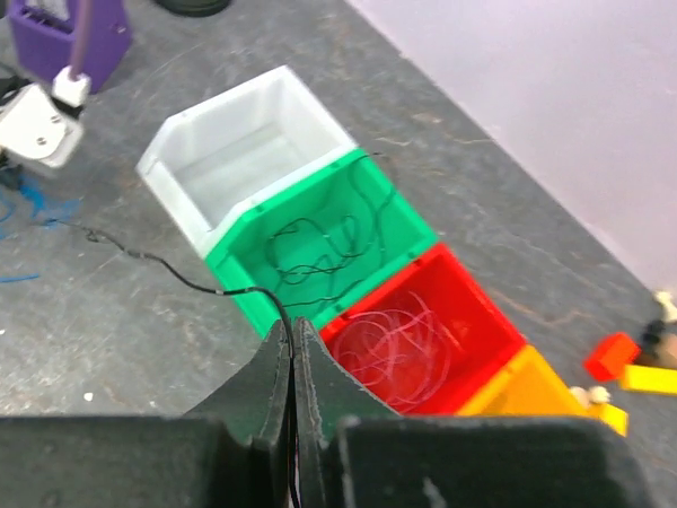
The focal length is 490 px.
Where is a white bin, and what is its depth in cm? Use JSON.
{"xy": [258, 136], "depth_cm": 55.7}
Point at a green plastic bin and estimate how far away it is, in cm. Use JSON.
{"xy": [334, 234], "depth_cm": 52.4}
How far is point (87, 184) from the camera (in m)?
0.500
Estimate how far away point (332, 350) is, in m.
0.469
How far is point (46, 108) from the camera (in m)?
0.341
